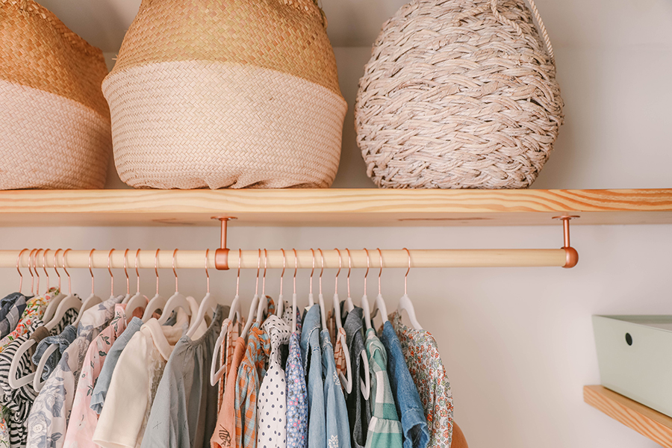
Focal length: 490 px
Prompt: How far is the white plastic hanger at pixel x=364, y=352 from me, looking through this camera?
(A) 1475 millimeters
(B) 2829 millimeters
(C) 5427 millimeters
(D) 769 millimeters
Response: (D) 769 millimeters

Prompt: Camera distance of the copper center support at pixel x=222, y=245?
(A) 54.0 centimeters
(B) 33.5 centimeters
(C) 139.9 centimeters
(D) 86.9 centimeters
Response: (D) 86.9 centimeters

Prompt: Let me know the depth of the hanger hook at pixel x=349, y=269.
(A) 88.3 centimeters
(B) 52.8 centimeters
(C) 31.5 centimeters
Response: (A) 88.3 centimeters

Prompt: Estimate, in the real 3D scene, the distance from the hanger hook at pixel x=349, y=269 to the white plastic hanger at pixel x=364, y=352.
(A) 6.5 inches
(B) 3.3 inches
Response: (A) 6.5 inches

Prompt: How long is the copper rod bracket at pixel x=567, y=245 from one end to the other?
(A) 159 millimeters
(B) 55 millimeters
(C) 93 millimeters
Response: (C) 93 millimeters

